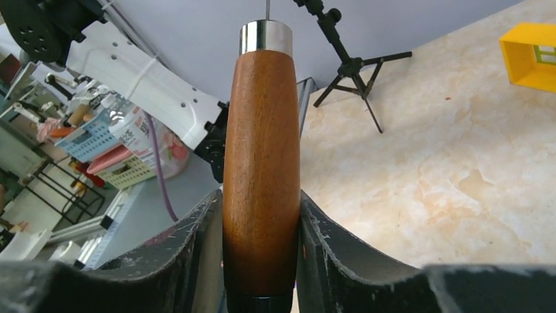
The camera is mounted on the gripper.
In camera coordinates, the brown wooden handle near (260, 191) has a depth of 110 millimetres.
The physical width of the brown wooden handle near (260, 191) comes out to 25 millimetres.
Measured end to end, the brown wooden handle near (260, 191) is approximately 81 millimetres.
